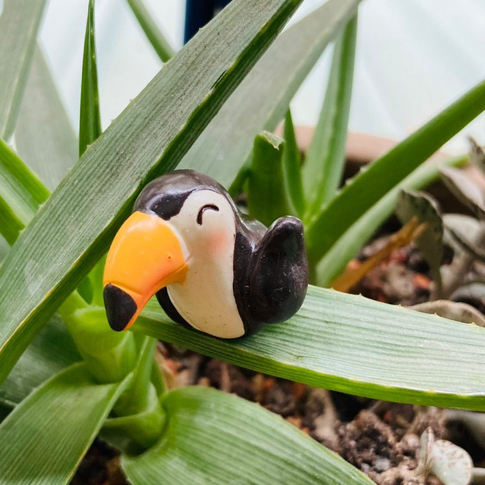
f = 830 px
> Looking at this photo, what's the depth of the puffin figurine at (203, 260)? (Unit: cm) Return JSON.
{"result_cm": 11.7}
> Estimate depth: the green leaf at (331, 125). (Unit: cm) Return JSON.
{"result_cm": 19.7}
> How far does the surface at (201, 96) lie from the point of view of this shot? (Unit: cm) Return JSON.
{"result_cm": 11.7}
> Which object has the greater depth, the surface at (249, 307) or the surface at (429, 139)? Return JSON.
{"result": "surface at (429, 139)"}
